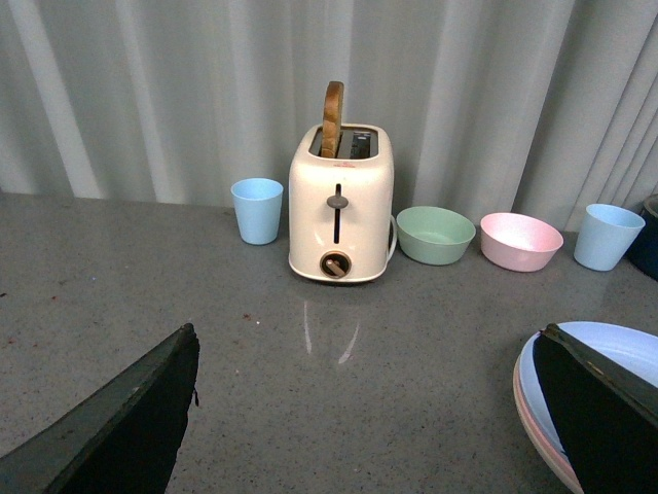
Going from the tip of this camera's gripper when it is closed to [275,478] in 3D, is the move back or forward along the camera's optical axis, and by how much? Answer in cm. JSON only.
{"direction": "forward", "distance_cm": 22.7}

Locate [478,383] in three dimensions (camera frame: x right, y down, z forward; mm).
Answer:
(154, 134, 420)

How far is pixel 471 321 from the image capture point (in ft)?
1.657

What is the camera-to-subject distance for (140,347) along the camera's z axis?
17.66 inches

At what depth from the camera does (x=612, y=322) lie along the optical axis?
511 millimetres

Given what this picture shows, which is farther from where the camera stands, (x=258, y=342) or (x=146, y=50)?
(x=146, y=50)

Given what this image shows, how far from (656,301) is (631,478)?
2.042 ft

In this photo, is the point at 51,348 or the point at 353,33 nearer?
the point at 51,348

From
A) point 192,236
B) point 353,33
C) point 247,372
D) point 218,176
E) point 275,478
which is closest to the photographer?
point 275,478

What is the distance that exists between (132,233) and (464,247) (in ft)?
1.726

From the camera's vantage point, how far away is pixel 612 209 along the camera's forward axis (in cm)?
63.8

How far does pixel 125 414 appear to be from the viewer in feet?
0.227

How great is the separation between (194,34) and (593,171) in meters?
0.661

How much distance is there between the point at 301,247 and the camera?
0.524 meters

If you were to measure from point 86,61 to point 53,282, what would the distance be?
364mm

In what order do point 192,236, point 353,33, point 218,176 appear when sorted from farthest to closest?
point 218,176 > point 192,236 > point 353,33

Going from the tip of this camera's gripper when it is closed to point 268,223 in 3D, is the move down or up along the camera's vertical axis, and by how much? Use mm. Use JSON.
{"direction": "up", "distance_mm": 66}

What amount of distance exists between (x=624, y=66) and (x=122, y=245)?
768 millimetres

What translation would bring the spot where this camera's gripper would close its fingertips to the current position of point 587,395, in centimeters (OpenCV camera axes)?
(4.3, 0.7, -2.1)

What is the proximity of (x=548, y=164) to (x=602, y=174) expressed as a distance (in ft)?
0.273

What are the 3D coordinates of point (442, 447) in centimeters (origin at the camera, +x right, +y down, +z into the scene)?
(10.0, 16.9, 35.7)

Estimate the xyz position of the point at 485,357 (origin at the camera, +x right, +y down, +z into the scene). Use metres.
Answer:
(0.174, 0.115, 0.452)

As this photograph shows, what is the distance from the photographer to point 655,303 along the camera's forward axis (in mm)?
549

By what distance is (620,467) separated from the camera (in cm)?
7.4

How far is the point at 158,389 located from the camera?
7.9 centimetres

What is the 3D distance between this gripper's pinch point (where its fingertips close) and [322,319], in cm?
40.3
